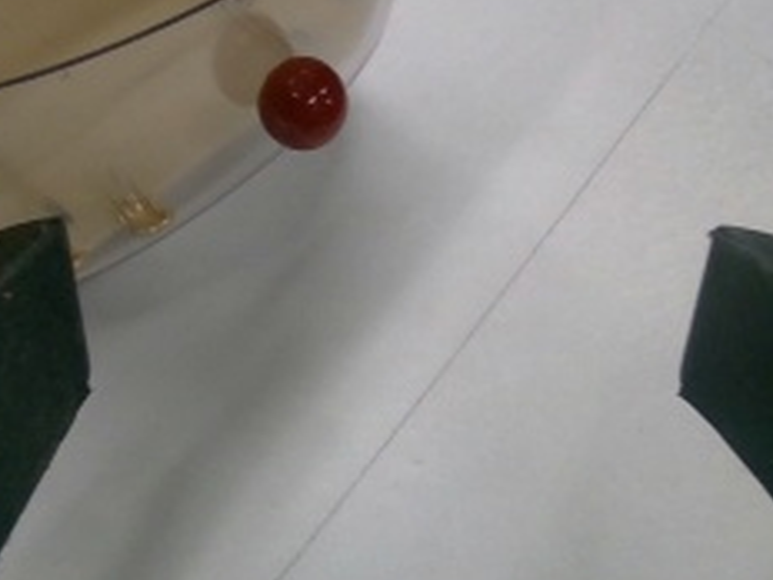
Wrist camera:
Operator: How far does the camera sit from the red ball knob? Answer in a sentence.
Robot: The camera sees the red ball knob at a depth of 5.2 in.
Operator: Find the true width of the red ball knob. Answer in a sentence.
Robot: Measured across, the red ball knob comes to 0.6 in.
